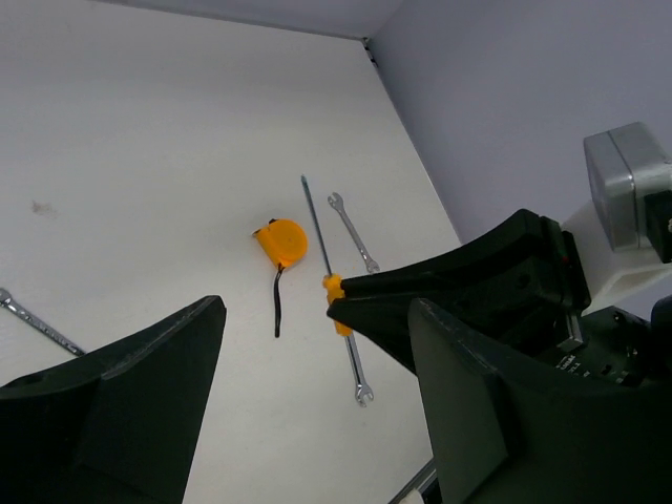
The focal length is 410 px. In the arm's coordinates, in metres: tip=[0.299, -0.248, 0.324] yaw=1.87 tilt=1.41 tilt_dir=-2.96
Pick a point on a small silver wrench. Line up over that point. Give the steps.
Small silver wrench: pixel (26, 319)
Where the gripper would land: (128, 405)
Gap right in the image ≈ -0.095 m
Gap up in the image ≈ 0.059 m
Image right, in the arm's axes = (cos(yaw), sin(yaw)) = (cos(1.87), sin(1.87)) = (-0.295, 0.956)
Image up, in the arm's axes = (-sin(yaw), cos(yaw)) = (-0.956, -0.295)
Move = gap right × image right + gap up × image up = -0.095 × (-0.295, 0.956) + 0.059 × (-0.956, -0.295) = (-0.028, -0.108) m
Target = tip + move = (0.299, -0.248) + (-0.028, -0.108) = (0.271, -0.356) m
Distance to move = √((-0.028)² + (-0.108)²) = 0.112 m
Lined up before moving (within 0.02 m)? 0.112 ≥ 0.02, so no
